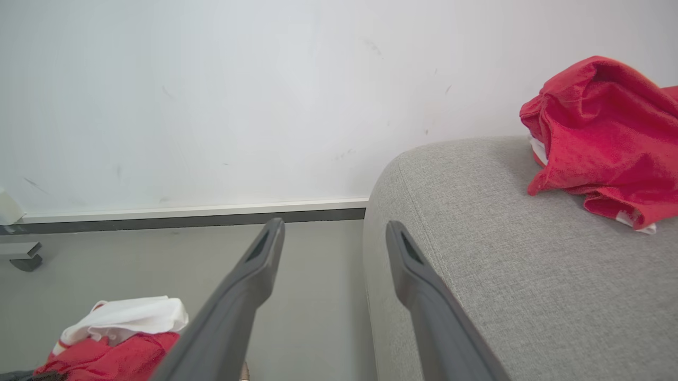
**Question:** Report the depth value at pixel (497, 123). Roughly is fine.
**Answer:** approximately 59cm

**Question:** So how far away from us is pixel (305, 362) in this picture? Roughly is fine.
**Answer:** approximately 46cm

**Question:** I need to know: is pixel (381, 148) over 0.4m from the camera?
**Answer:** yes

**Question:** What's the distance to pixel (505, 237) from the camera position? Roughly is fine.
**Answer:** approximately 21cm

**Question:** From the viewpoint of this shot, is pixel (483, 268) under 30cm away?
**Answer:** yes

